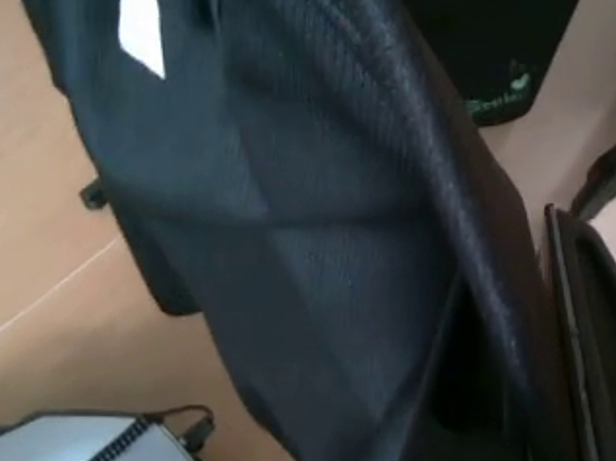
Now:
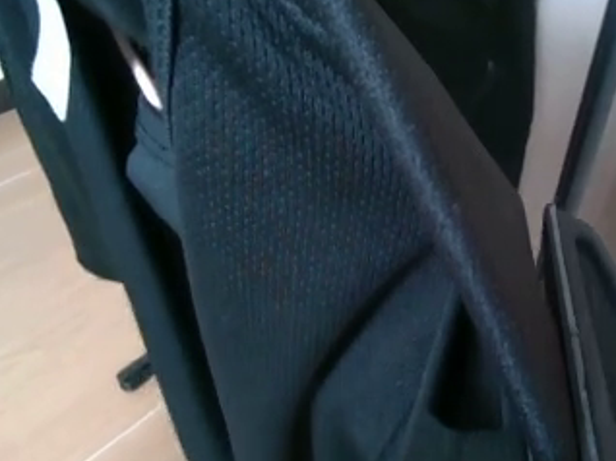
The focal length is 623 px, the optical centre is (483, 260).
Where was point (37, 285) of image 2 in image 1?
out of view
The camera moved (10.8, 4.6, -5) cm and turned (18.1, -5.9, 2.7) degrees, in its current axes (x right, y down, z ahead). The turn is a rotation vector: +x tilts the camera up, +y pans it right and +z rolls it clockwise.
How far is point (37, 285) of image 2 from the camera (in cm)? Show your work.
In image 1: out of view, so can't triangulate
Depth: about 127.4 cm
